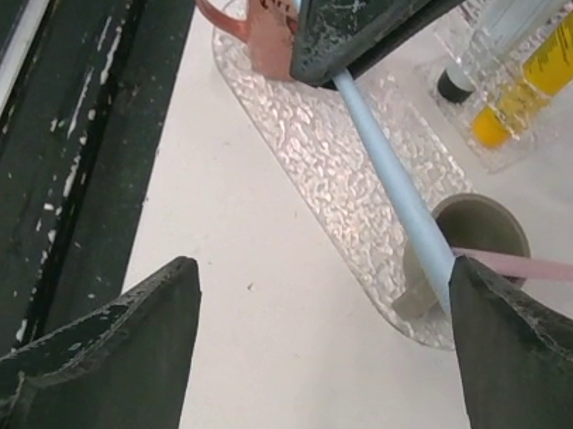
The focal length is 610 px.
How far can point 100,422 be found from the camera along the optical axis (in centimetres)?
8.6

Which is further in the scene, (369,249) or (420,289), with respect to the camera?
(369,249)

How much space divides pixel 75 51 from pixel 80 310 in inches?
6.54

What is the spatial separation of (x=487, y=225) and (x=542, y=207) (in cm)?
10.3

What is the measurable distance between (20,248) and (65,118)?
8.4cm

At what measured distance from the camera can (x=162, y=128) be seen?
0.388 meters

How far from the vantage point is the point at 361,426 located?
0.338 m

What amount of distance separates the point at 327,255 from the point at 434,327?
80mm

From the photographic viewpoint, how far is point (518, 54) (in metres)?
0.387

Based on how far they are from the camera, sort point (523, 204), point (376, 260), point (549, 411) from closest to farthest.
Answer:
point (549, 411), point (376, 260), point (523, 204)

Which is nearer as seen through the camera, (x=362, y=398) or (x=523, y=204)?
(x=362, y=398)

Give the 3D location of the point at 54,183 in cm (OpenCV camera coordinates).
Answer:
(-12.9, -1.7, 35.0)

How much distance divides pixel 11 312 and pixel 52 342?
244mm

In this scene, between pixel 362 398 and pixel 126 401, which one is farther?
pixel 362 398

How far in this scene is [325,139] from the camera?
0.410m

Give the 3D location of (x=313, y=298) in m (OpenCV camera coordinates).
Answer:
(0.017, 0.050, 0.362)

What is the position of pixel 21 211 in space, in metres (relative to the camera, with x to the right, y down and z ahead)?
(-0.142, -0.002, 0.339)

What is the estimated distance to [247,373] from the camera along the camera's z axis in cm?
33.5

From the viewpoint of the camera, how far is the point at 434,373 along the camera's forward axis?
361 millimetres

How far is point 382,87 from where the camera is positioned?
442 mm

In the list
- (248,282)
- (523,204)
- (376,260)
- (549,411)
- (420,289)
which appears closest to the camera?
(549,411)

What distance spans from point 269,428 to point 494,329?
241mm

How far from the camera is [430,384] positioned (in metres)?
0.357
